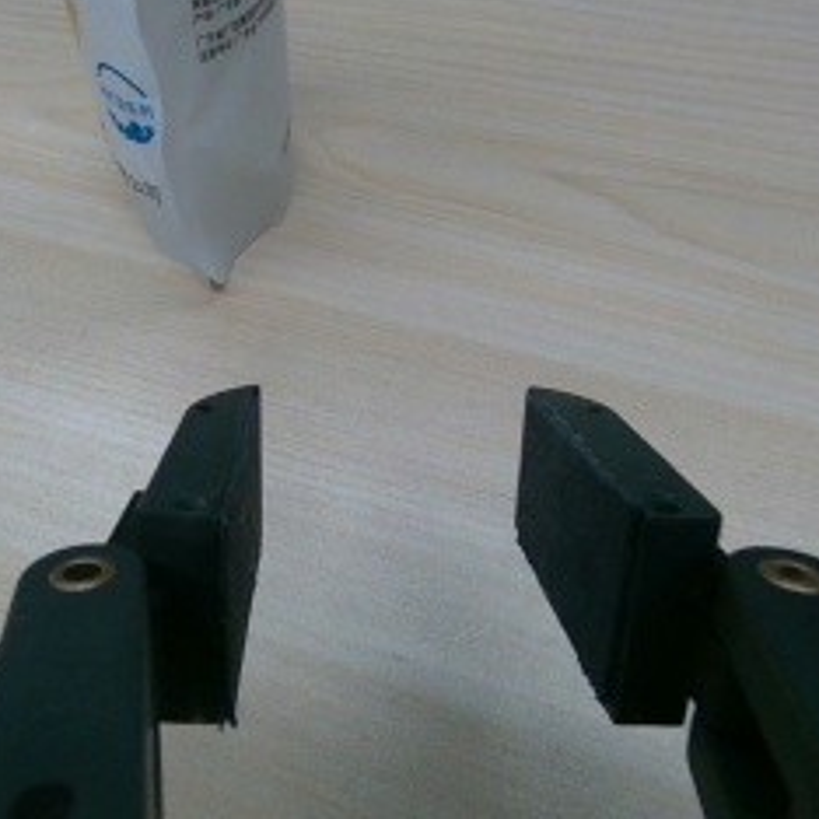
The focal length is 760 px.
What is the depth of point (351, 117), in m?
0.236
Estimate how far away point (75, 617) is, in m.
0.062
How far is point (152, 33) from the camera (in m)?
0.142
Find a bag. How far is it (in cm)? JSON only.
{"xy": [183, 40], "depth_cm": 14.7}
